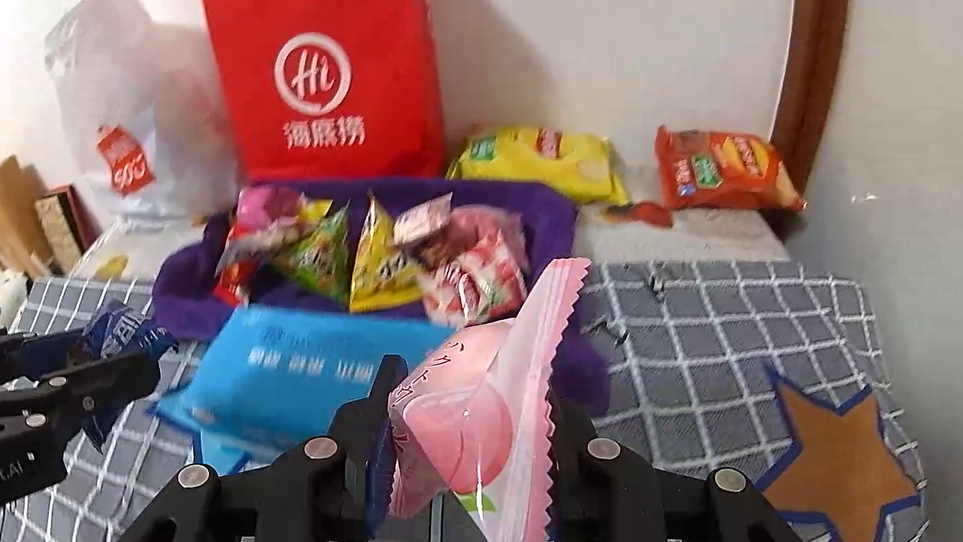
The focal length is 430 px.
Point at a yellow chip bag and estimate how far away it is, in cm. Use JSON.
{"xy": [571, 161], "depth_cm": 43.8}
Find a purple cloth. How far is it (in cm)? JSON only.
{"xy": [186, 305], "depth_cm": 28.8}
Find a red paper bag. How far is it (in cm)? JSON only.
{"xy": [324, 48], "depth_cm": 35.4}
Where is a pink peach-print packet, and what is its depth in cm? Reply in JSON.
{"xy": [471, 414], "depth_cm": 8.8}
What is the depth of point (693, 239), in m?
0.384
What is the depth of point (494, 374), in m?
0.092
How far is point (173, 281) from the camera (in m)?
0.318
